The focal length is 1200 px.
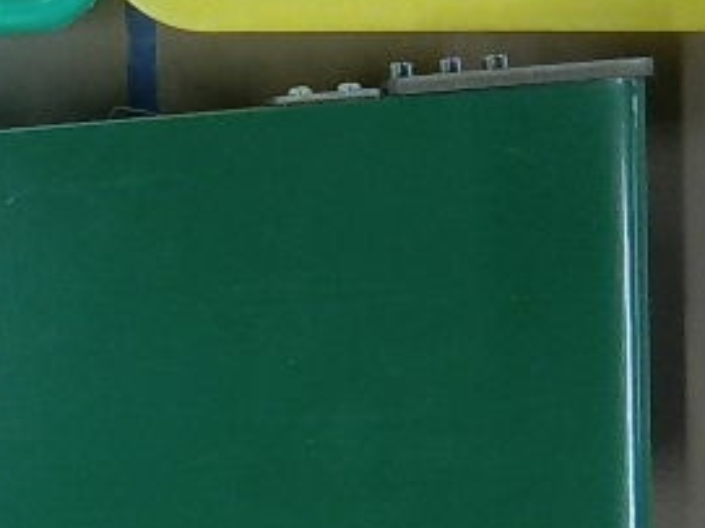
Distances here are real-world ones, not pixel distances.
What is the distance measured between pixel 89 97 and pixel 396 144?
0.118 metres

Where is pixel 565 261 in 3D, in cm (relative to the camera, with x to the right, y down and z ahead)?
(6.4, 0.0, 38.2)

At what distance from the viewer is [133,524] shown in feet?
1.200

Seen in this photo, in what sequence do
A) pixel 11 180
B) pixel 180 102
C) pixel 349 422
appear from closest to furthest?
pixel 11 180 < pixel 349 422 < pixel 180 102

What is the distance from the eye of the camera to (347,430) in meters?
0.375

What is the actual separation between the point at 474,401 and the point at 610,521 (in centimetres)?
5.9

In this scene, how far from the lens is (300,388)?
37.1 cm

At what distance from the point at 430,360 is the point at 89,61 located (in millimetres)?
158

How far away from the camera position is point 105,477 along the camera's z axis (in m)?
0.363

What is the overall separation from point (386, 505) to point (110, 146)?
14.0 cm

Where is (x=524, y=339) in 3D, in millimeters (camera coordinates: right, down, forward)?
(53, 24, 382)

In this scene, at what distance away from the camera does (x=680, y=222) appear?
458 mm

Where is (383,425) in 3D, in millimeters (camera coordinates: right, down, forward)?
(10, 50, 376)

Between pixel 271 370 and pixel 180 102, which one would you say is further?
pixel 180 102

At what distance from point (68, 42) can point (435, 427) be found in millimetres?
182

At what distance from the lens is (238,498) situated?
0.370m

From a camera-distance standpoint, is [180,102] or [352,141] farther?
[180,102]

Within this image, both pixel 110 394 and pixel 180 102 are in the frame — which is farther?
pixel 180 102

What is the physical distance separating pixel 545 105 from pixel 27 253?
161 mm

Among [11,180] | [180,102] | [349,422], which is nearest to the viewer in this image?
[11,180]

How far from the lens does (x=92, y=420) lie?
362 mm

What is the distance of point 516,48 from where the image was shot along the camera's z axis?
44.1 centimetres

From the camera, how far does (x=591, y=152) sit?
380 mm
